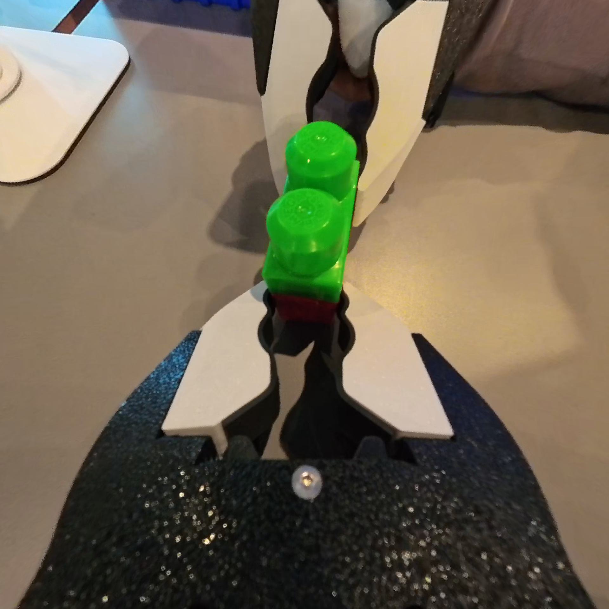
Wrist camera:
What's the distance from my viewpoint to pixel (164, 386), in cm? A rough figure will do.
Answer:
Around 7 cm.
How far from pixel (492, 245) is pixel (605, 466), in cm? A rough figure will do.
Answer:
That's roughly 13 cm.
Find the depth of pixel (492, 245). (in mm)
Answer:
Its depth is about 168 mm.
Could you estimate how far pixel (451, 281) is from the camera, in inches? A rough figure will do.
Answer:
Somewhere near 6 in.
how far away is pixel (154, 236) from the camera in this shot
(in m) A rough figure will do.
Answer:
I'd estimate 0.17 m.
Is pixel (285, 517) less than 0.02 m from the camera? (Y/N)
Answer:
N
